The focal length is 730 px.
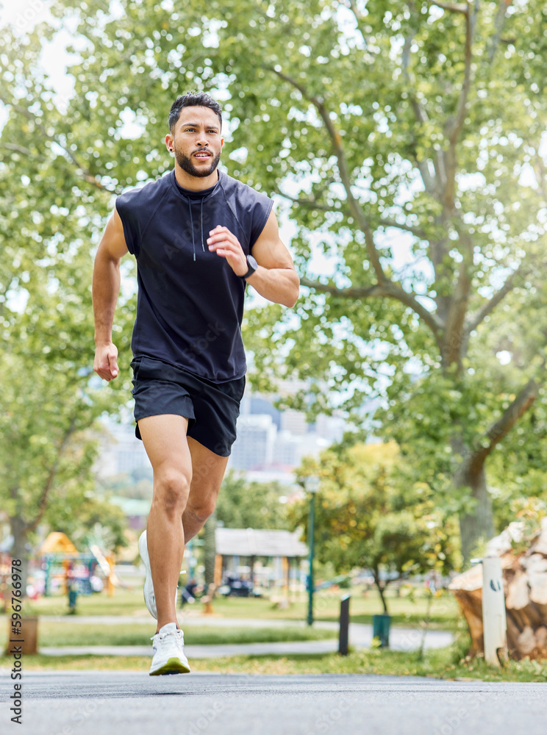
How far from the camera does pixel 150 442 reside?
284 cm

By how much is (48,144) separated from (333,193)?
4.98m

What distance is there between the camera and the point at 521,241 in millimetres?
11695

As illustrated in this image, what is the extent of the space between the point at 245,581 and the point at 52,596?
36.7ft

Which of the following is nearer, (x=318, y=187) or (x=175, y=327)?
(x=175, y=327)

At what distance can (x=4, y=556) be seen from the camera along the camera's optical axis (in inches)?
1745

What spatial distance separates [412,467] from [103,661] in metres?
6.17

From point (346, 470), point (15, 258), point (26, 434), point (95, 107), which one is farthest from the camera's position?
point (346, 470)

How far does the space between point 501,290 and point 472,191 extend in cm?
207

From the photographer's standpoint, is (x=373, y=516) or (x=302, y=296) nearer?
(x=302, y=296)

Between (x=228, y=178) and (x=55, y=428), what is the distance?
17402 millimetres

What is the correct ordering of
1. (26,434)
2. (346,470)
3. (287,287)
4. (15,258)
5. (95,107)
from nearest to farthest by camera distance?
(287,287), (95,107), (15,258), (26,434), (346,470)

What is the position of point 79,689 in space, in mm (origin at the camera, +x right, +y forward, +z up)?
(-764, 2887, -1264)

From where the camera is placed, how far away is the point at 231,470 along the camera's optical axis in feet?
130

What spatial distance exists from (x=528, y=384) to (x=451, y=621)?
475cm

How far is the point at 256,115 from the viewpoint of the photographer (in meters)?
11.2

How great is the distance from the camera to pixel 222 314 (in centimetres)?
309

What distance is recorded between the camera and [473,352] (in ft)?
52.7

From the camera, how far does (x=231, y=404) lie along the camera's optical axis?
3.20 m

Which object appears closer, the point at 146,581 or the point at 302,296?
the point at 146,581

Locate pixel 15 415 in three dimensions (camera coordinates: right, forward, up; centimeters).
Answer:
(-706, 2012, -132)

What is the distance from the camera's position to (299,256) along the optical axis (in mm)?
13148

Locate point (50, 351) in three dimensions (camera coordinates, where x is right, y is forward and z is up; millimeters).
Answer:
(-3902, 12844, 276)
